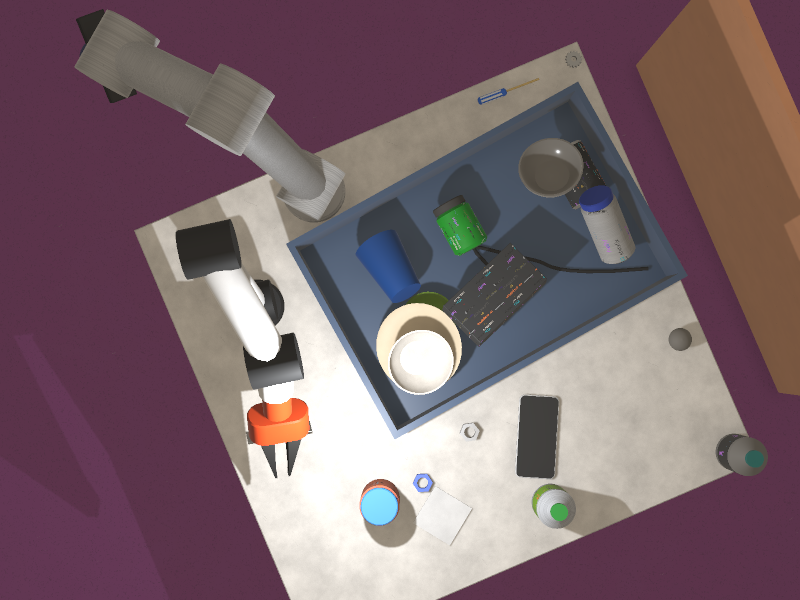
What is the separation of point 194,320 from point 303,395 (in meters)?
0.25

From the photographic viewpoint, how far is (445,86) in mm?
3381

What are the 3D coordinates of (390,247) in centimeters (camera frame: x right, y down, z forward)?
(-1.7, -9.5, 248.0)

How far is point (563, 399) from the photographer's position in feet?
8.40

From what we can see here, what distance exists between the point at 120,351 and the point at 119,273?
0.19m

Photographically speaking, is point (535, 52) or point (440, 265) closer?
point (440, 265)

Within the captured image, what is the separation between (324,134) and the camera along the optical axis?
3.38 m

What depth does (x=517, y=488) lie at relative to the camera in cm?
255.4

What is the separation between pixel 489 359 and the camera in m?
2.56

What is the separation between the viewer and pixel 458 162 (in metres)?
2.57

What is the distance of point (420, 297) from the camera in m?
2.54

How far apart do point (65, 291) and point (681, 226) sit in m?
1.52

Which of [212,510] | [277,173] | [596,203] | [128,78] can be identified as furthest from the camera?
[212,510]

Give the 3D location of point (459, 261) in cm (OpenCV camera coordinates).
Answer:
(11.2, -7.2, 256.4)

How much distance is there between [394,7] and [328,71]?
228 millimetres

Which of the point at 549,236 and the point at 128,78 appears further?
the point at 549,236

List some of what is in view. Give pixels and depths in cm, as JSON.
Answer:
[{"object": "bottle", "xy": [553, 506], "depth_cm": 240.2}, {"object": "jar", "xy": [606, 224], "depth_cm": 245.1}]

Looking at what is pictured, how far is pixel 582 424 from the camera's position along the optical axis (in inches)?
100.70
